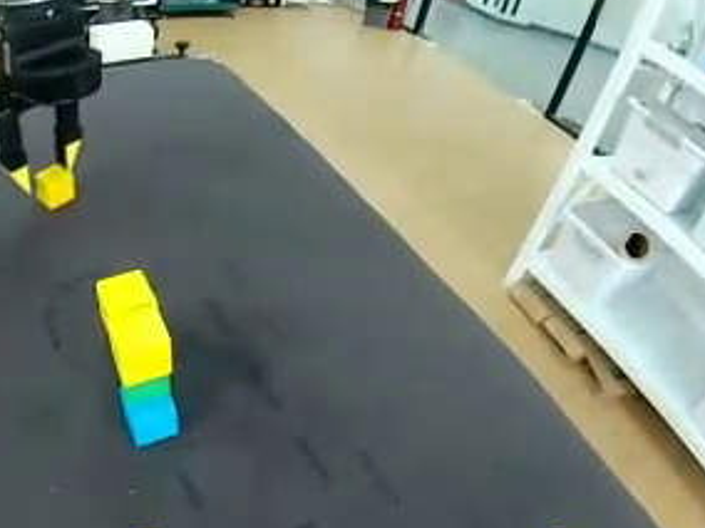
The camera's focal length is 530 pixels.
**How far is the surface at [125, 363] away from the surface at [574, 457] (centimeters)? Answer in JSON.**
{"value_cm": 34.2}

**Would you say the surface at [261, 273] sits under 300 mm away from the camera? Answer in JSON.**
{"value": false}

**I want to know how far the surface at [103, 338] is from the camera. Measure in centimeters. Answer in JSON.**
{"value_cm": 36.6}

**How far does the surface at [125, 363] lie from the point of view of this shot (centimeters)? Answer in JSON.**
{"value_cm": 26.3}

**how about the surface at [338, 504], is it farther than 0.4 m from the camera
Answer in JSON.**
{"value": false}

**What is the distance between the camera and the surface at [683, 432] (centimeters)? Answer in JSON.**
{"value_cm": 125.2}

